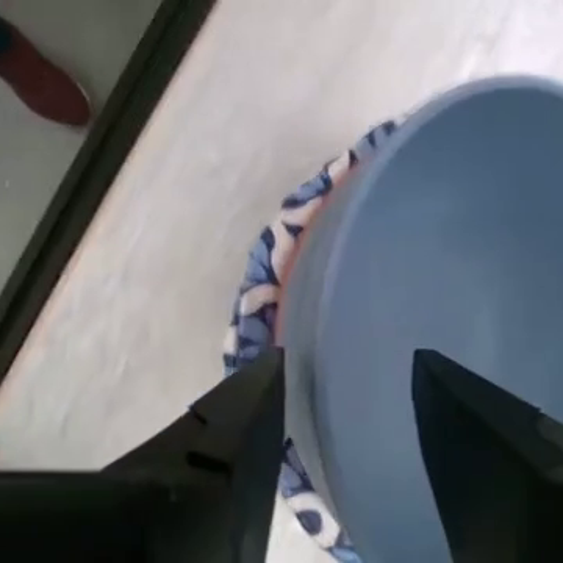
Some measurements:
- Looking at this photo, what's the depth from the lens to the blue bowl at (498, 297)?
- about 191 millimetres
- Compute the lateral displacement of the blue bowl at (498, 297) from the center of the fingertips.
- 66 millimetres to the right
